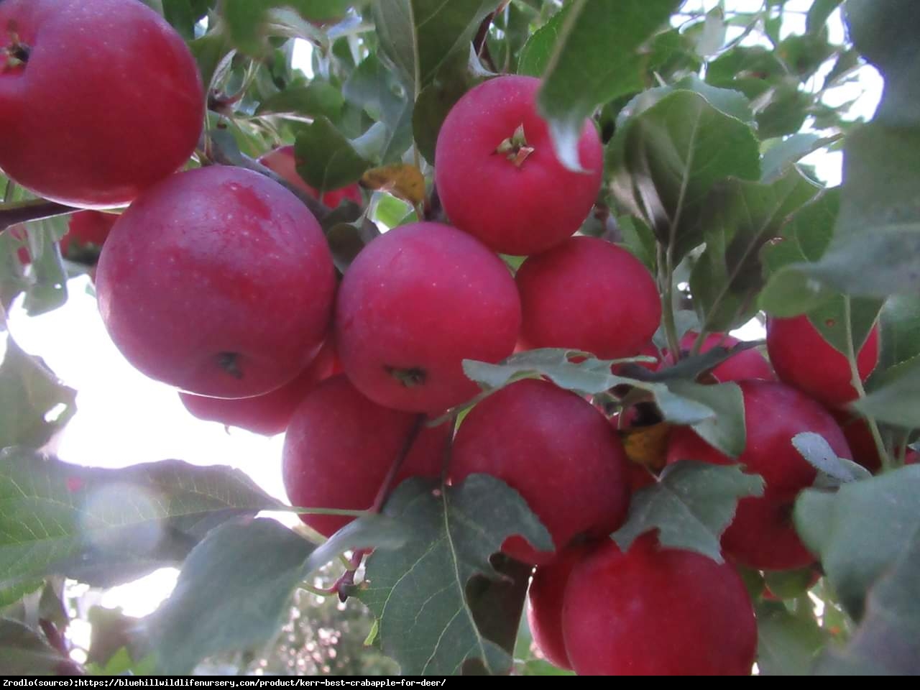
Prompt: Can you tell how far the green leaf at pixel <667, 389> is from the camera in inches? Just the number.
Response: 9.0

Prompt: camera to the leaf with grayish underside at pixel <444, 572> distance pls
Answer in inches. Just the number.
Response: 9.3

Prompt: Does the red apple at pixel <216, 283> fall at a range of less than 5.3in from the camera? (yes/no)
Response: no

